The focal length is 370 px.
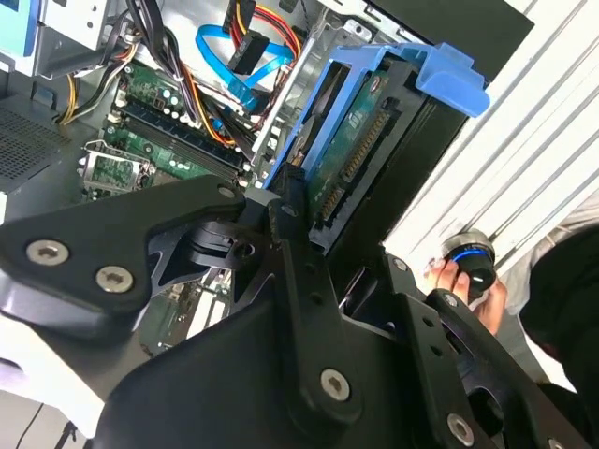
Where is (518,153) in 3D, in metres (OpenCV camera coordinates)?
(0.254, -0.079, 0.423)

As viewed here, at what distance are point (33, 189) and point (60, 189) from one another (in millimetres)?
59

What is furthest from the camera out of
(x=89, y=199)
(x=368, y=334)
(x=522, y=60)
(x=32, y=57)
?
(x=89, y=199)

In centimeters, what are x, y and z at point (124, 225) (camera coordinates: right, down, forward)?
(-3.7, 0.1, 7.9)

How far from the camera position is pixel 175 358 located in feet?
0.20

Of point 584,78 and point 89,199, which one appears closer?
point 584,78

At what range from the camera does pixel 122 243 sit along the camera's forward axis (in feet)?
0.24

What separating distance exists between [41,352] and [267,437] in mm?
40

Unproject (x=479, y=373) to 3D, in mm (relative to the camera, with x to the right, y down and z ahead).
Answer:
(49, 41, 100)

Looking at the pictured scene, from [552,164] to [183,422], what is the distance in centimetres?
49.8

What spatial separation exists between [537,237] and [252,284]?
1.646 ft

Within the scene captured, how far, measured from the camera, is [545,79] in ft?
1.25

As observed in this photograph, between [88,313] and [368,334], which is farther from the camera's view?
[368,334]

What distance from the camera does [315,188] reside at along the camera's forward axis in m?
0.14

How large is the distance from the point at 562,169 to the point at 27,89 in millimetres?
606

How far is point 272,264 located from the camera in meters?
0.10

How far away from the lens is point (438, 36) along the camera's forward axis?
0.21 metres

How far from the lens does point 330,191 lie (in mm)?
125

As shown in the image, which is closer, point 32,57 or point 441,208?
point 32,57

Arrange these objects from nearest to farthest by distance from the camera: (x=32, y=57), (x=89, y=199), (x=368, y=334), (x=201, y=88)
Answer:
(x=368, y=334)
(x=32, y=57)
(x=201, y=88)
(x=89, y=199)

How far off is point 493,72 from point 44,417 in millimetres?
1661

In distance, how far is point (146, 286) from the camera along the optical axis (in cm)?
6.9

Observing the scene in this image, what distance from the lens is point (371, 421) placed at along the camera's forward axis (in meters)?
0.07
